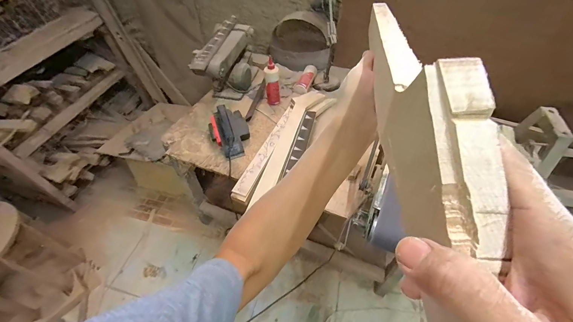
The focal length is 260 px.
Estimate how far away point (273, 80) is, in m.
1.168
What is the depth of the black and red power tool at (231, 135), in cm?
105.4
